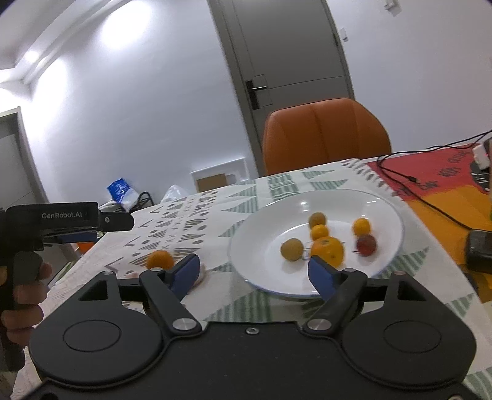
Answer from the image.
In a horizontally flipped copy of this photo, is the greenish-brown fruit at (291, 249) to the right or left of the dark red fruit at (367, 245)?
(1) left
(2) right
2
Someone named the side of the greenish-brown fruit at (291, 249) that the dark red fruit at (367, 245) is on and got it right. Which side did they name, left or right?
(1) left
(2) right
2
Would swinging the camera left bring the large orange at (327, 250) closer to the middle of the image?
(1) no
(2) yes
1
